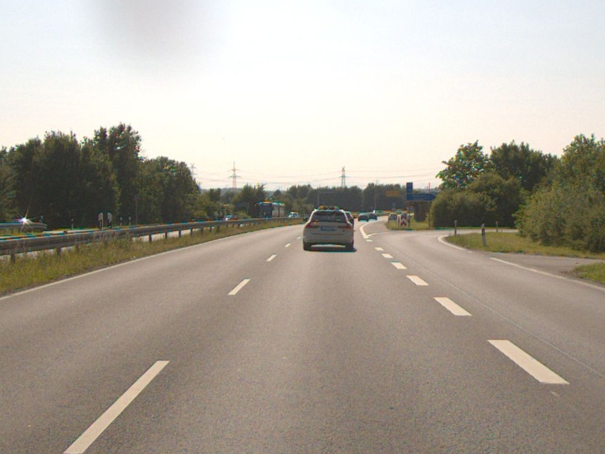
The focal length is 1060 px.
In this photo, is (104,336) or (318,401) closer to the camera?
(318,401)

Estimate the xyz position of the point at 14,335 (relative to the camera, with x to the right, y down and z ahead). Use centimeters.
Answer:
(-339, 122, 1260)

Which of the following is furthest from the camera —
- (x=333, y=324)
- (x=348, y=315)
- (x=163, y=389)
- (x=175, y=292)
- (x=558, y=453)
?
(x=175, y=292)

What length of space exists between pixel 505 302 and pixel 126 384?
31.8ft

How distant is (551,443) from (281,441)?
1.79 metres

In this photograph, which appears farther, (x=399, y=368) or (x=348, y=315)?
(x=348, y=315)

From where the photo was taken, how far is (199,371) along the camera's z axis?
9915 millimetres

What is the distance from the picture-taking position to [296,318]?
14.5 metres

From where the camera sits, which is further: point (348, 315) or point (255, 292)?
point (255, 292)

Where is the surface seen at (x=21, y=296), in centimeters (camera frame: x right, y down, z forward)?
(-475, 112, 1812)

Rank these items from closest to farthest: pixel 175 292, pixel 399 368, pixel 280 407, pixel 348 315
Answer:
pixel 280 407 → pixel 399 368 → pixel 348 315 → pixel 175 292

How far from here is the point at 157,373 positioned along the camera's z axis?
9804mm

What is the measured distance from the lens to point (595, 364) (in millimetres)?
10471

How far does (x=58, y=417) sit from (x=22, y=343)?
4.31 meters

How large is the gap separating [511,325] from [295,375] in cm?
520

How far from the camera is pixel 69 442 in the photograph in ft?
22.9

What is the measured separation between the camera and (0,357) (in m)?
10.8

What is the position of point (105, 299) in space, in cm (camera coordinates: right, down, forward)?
(-323, 114, 1751)

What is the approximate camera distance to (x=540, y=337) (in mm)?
12793

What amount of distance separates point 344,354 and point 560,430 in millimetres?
4035

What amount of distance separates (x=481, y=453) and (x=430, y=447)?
0.35 m

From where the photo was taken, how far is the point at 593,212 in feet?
170

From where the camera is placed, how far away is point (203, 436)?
722 centimetres
